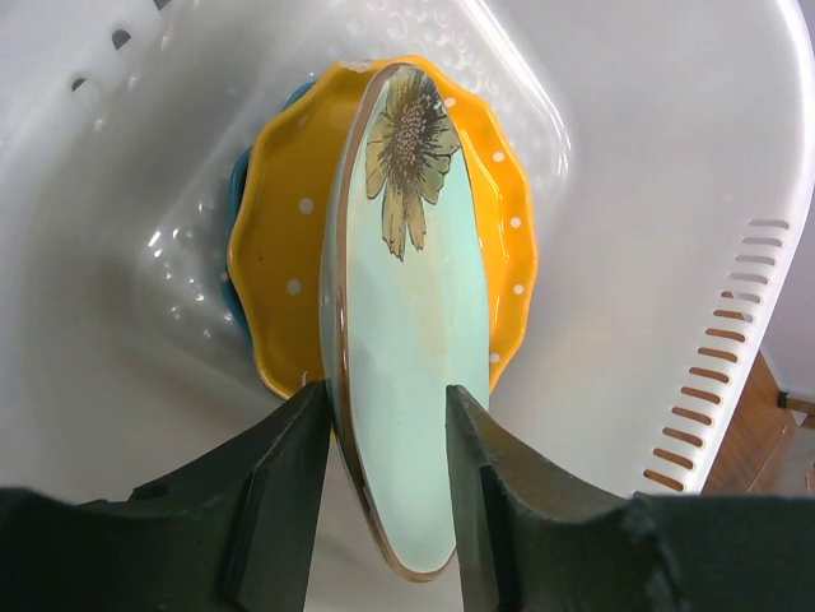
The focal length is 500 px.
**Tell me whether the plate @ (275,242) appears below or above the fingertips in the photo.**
Above

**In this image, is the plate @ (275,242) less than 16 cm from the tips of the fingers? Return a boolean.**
True

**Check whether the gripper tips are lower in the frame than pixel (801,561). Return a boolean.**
False

